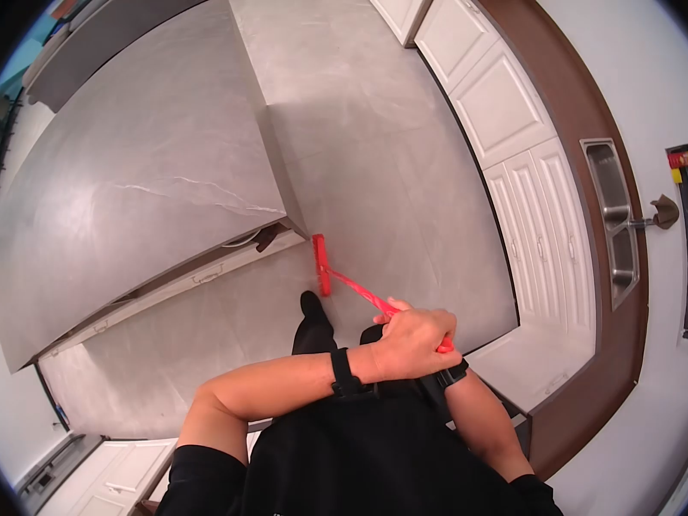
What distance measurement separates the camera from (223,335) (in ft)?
4.407

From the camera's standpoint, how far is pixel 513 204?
120.1 cm

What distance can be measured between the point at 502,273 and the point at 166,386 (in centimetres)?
232.3

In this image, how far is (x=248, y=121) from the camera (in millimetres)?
505

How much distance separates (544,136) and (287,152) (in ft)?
4.378

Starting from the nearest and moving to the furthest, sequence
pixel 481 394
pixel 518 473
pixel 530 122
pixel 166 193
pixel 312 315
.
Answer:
pixel 518 473, pixel 481 394, pixel 166 193, pixel 530 122, pixel 312 315

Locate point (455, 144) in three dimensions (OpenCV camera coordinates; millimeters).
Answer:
(702, -731, 1469)

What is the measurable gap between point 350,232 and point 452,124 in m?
0.993

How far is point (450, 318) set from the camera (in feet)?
1.113

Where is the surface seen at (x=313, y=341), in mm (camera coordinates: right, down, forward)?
(-114, 307, 942)

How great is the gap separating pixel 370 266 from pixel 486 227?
796mm

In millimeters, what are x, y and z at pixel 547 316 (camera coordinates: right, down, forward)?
(1120, 310, 1119)

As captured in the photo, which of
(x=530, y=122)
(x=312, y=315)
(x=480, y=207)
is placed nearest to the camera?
(x=530, y=122)

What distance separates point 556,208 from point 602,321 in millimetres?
564

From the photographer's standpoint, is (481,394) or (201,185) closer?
(481,394)

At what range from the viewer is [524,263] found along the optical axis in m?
1.254

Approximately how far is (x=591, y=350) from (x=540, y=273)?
51.1 centimetres

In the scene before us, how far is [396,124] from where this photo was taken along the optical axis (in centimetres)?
145.1

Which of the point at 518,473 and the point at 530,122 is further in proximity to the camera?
the point at 530,122

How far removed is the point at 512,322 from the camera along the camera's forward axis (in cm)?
148.6

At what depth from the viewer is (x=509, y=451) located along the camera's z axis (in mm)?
264

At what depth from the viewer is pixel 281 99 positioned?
1417 millimetres

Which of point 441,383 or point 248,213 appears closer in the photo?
point 441,383
